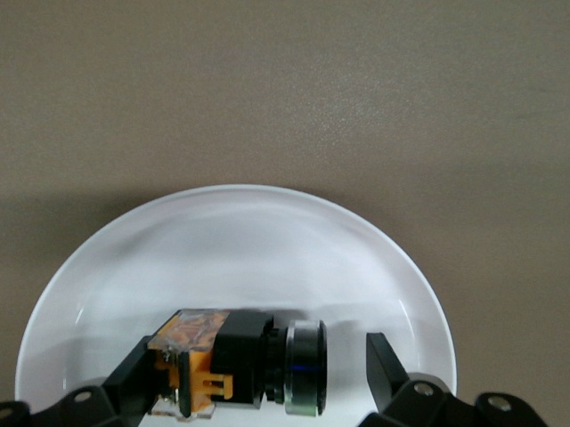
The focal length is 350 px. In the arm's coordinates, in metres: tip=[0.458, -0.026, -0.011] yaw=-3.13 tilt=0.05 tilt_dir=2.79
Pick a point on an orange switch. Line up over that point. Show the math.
Orange switch: at (241, 360)
Spot straight below the gripper: (264, 340)
Gap right in the image ≈ -0.007 m
Gap up in the image ≈ 0.011 m, after correcting for the viewing angle (in raw pixels, the point is below the landing spot)
Image right, in the arm's axes = (cos(yaw), sin(yaw)) = (cos(-3.13), sin(-3.13)) = (-1.000, -0.012)
Image up, in the arm's axes = (-sin(yaw), cos(yaw)) = (0.012, -1.000)
Move = gap right × image right + gap up × image up = -0.007 × (-1.000, -0.012) + 0.011 × (0.012, -1.000) = (0.007, -0.011) m
Target = tip + move = (0.458, -0.026) + (0.007, -0.011) = (0.465, -0.037) m
Length of the move = √(0.007² + (-0.011)²) = 0.013 m
Lined up before the move (within 0.02 m)? 0.013 < 0.02, so yes
